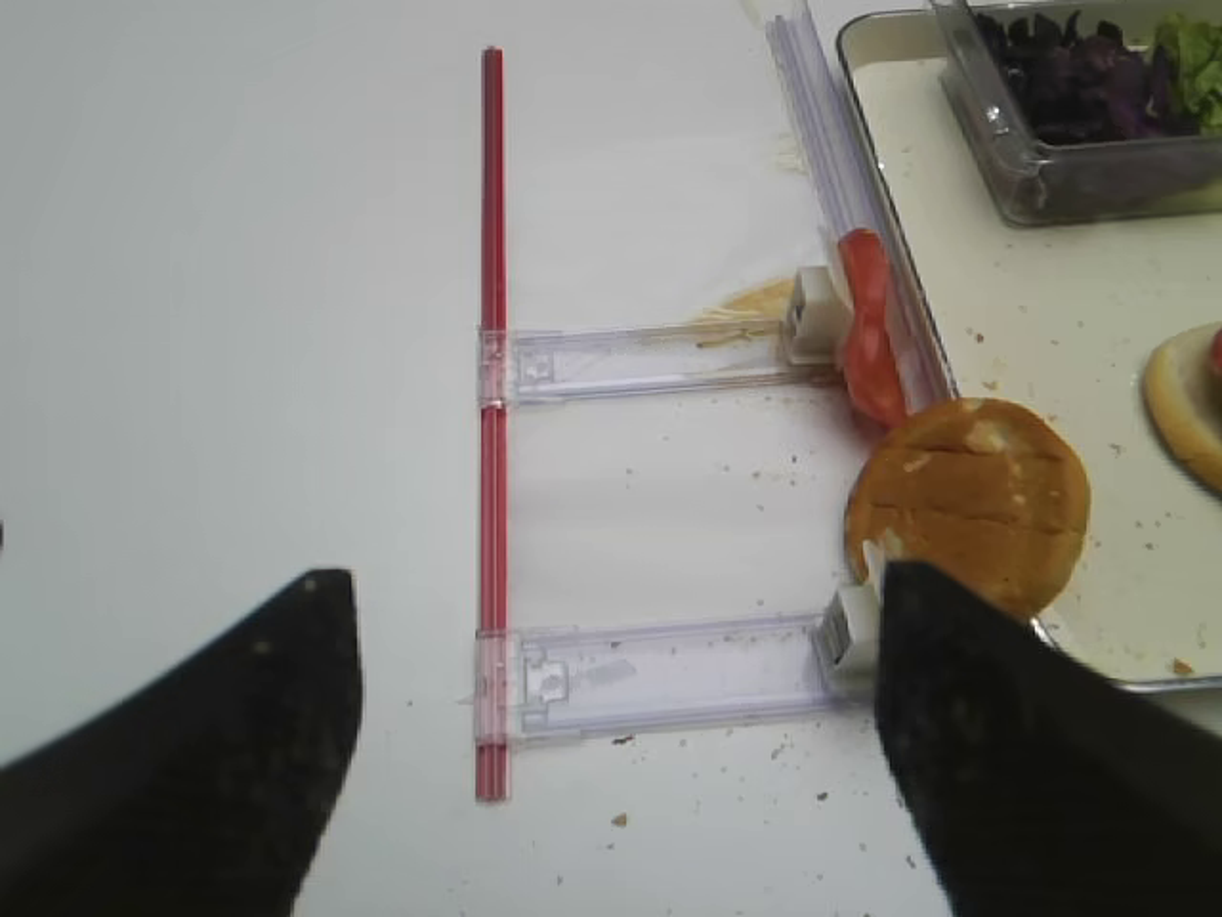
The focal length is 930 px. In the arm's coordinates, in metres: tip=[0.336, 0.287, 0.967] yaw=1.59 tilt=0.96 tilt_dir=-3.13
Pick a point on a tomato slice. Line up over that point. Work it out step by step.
Tomato slice: at (867, 362)
Where the gripper would land: (603, 877)
Gap right in the picture: about 0.100 m
Gap up in the picture: about 0.170 m
Picture right, in the arm's axes = (cos(yaw), sin(yaw)) = (cos(1.59), sin(1.59)) = (-0.019, 1.000)
Picture up, in the arm's axes = (-sin(yaw), cos(yaw)) = (-1.000, -0.019)
Move = gap right * picture right + gap up * picture up = 0.100 * (-0.019, 1.000) + 0.170 * (-1.000, -0.019) = (-0.172, 0.097) m
New position = tip + move = (0.336, 0.287) + (-0.172, 0.097) = (0.164, 0.384) m
Distance to move = sqrt((-0.172)^2 + 0.097^2) = 0.197 m
Lined up before moving (within 0.02 m)? 0.197 >= 0.02, so no
